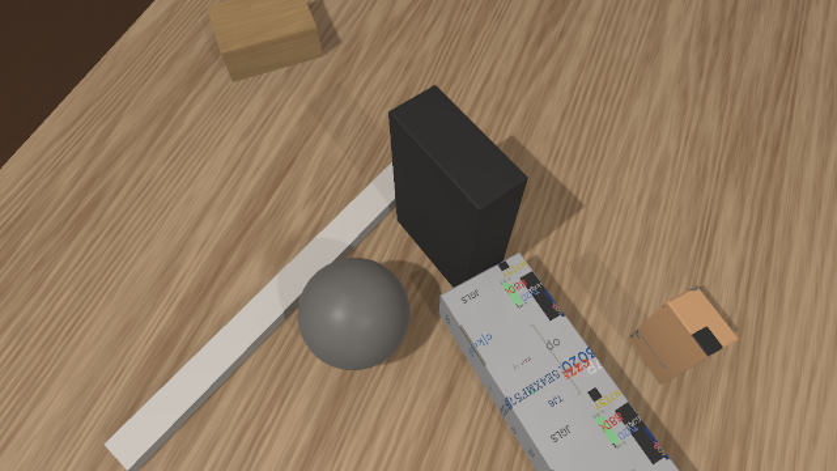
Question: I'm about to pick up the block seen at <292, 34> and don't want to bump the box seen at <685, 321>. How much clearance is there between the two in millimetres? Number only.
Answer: 280

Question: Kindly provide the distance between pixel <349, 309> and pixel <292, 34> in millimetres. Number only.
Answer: 217

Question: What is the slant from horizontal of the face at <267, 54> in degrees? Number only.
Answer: 90

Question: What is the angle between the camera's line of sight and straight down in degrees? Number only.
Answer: 28

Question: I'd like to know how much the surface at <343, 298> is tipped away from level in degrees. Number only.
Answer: 8

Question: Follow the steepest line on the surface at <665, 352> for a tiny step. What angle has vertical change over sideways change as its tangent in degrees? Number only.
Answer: 90

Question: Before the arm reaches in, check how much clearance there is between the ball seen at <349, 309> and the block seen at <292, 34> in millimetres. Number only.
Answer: 177

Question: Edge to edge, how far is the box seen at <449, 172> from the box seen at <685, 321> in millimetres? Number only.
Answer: 78

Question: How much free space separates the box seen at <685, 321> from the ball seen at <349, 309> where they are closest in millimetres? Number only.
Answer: 119

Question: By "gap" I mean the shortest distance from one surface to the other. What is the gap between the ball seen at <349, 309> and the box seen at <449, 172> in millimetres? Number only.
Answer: 29

